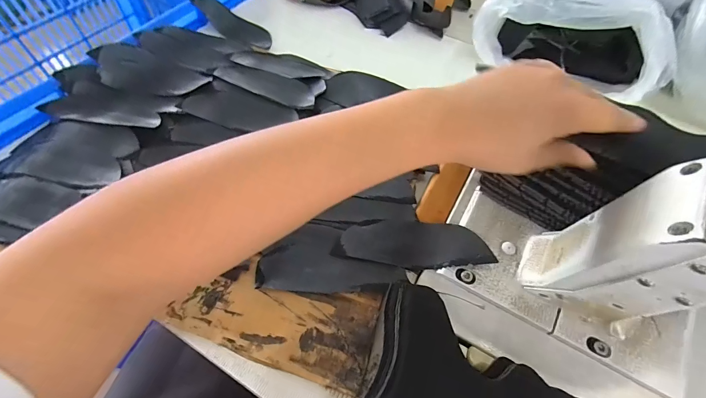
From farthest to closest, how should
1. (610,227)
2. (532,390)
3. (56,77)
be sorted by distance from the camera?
(56,77), (532,390), (610,227)

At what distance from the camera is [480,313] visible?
286 mm

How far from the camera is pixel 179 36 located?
46.1 cm

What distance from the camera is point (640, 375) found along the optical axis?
0.26 meters

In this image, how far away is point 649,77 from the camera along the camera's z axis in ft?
1.20

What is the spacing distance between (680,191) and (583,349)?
0.509ft

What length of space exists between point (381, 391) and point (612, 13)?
442 mm

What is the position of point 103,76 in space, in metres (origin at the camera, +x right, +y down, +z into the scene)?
(-0.297, -0.146, 0.395)

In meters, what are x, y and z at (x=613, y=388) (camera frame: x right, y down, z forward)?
(0.203, 0.148, 0.260)

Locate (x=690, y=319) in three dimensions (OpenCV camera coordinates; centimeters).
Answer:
(27.9, 10.0, 27.5)

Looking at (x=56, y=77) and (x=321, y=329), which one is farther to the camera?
(x=56, y=77)

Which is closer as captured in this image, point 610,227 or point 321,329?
point 610,227

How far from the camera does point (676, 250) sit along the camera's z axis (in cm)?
16.2

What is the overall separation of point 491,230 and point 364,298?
5.26 inches

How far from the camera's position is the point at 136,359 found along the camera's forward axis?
419mm

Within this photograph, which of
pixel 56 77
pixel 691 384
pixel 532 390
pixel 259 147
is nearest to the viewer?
pixel 259 147

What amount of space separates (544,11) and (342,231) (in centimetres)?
34.9

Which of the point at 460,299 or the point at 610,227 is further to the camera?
the point at 460,299

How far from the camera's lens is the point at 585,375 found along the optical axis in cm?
26.6

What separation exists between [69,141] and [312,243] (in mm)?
277

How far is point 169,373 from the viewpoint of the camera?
398 mm

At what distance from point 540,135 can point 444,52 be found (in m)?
0.33

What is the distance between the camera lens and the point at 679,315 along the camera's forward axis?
0.28 meters
